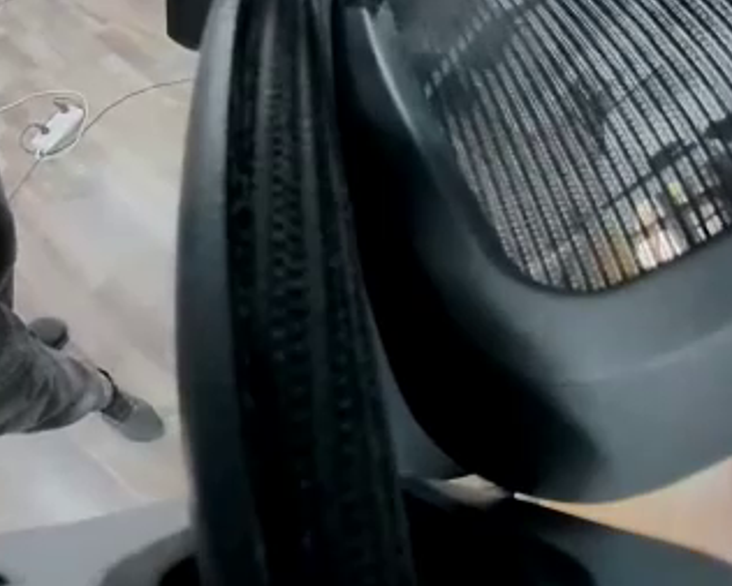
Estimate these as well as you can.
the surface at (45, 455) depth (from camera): 26.1 in
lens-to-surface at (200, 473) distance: 3.1 in
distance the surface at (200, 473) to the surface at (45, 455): 41.7 in
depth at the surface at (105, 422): 30.3 in
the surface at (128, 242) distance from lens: 38.7 in
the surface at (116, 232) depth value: 38.4 in
